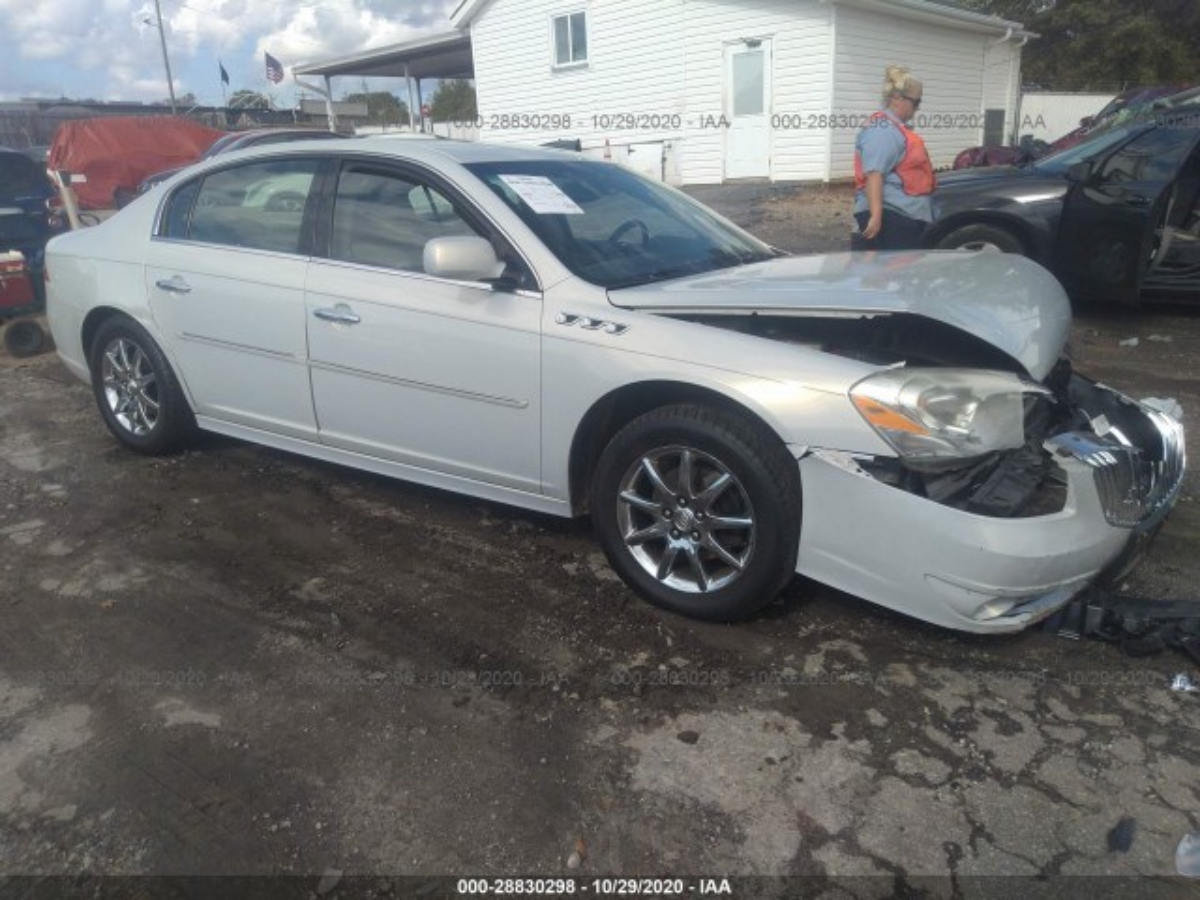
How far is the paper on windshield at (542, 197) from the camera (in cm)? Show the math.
Opposite edges: (499, 175), (584, 212)
Physical size ~ 37.8 cm
Apparent size = sqrt((584 - 499)**2 + (212 - 175)**2) = 93 px
Focal length ~ 900 px
Distance = focal length * physical size / apparent size = 900 * 37.8 / 93 = 365.8 cm
